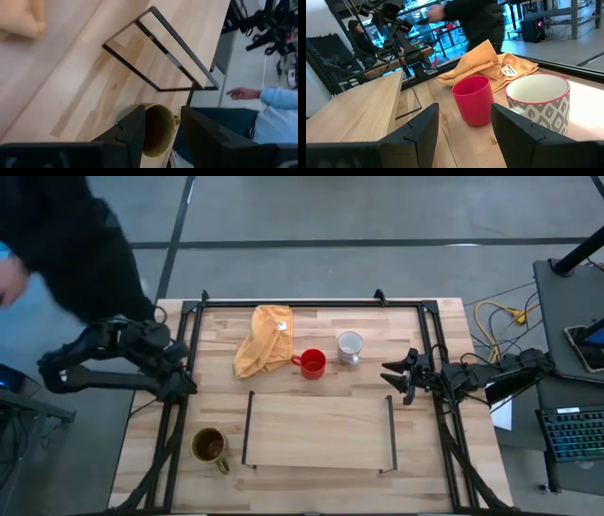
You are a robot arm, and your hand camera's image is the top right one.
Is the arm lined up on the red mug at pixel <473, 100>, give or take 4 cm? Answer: No
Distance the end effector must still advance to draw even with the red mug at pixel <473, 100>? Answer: ~17.6 cm
